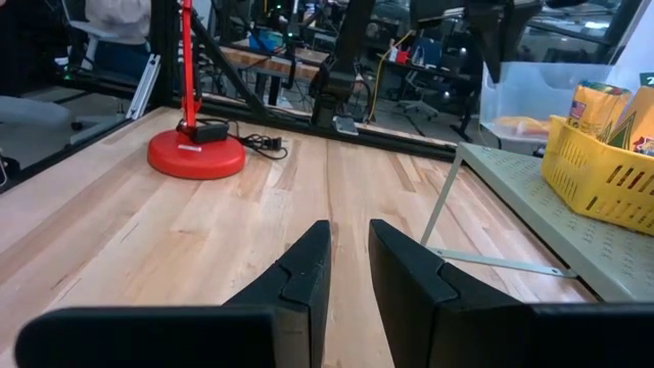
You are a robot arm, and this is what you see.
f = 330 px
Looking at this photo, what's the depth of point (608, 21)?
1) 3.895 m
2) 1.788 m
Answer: 1
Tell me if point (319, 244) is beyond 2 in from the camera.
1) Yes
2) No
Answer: 1
